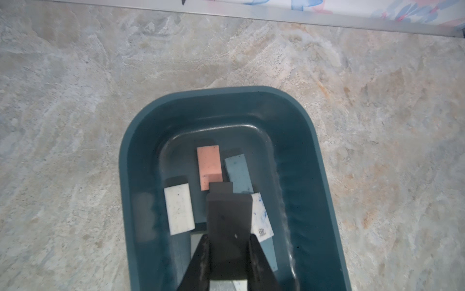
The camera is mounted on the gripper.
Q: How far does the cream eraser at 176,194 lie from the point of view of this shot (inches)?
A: 6.6 inches
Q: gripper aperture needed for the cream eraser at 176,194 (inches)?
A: 1.0 inches
